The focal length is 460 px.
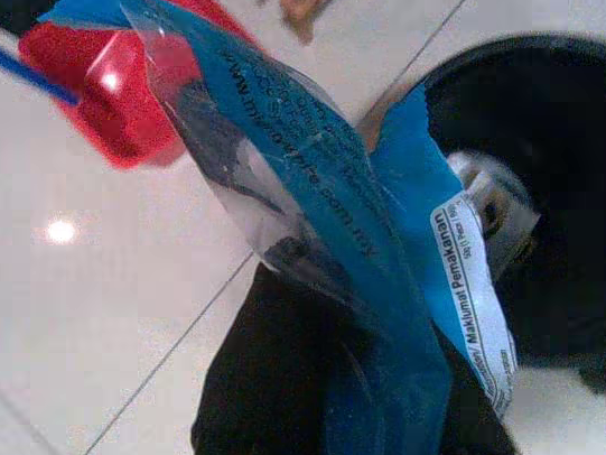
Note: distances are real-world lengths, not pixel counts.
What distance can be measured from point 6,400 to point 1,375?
41mm

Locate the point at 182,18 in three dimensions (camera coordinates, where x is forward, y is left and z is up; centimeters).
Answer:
(7.2, 1.9, 3.3)

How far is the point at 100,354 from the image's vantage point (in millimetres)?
701

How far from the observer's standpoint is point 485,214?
531 mm

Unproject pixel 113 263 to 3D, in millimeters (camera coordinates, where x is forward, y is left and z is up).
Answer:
(696, 293, -57)

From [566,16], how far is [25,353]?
3.073 feet

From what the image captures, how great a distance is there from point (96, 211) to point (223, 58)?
70.0 centimetres

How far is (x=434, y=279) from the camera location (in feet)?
0.32

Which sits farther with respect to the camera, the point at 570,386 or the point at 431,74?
the point at 570,386

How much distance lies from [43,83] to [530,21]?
62.4 centimetres

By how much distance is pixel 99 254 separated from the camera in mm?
699

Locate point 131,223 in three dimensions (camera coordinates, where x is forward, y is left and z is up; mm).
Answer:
(692, 264, 6)

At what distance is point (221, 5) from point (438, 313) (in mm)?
711

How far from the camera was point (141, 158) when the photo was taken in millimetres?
591

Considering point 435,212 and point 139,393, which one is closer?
point 435,212

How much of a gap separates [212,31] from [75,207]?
2.352 ft

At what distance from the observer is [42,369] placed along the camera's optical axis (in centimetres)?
71.5

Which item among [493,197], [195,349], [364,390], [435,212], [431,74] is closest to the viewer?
[364,390]

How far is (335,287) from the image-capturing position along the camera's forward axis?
71 mm

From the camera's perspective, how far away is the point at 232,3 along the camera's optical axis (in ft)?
2.22

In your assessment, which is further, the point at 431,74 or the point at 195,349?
the point at 195,349

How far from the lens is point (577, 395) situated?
0.60 m

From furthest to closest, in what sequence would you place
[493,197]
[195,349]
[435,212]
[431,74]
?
1. [195,349]
2. [493,197]
3. [431,74]
4. [435,212]
